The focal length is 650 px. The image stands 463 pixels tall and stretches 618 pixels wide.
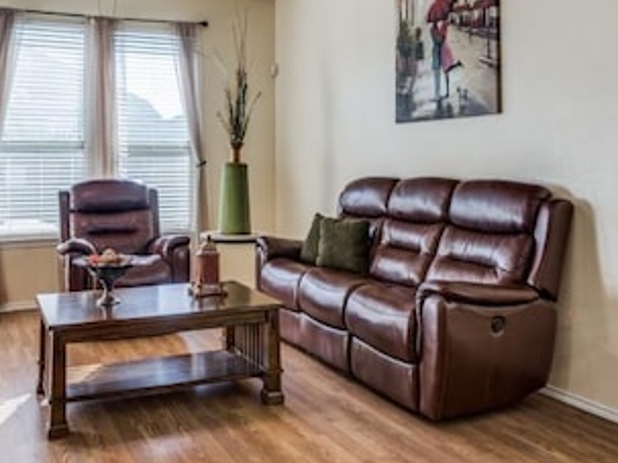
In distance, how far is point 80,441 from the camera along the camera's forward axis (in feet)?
8.95

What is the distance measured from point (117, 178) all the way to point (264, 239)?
4.83ft

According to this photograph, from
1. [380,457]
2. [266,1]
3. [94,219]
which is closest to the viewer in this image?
[380,457]

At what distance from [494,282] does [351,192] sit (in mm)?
1426

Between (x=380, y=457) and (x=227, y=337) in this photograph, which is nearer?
(x=380, y=457)

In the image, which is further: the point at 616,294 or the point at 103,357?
the point at 103,357

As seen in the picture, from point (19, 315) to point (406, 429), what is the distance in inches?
124

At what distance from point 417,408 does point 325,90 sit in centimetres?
292

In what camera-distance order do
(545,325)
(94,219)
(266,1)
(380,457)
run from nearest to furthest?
(380,457) < (545,325) < (94,219) < (266,1)

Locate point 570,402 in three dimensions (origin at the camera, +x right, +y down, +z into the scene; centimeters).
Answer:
(123, 80, 342)

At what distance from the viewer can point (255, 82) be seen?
582cm

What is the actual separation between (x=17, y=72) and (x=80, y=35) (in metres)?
0.59

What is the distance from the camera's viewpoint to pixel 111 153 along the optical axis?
510 cm

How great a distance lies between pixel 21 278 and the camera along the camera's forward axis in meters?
4.91

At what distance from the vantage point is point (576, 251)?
334 cm

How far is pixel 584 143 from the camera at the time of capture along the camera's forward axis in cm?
325

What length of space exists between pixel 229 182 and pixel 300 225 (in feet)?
2.73

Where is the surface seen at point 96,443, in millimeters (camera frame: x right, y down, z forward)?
(-887, 869, 2723)

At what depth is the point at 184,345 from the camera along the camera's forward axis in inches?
162

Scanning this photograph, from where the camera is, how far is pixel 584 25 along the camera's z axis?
3184mm

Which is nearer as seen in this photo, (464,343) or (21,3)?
(464,343)

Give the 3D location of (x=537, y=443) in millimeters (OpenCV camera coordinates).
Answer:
(921, 856, 2954)

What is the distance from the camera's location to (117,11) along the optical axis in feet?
16.7
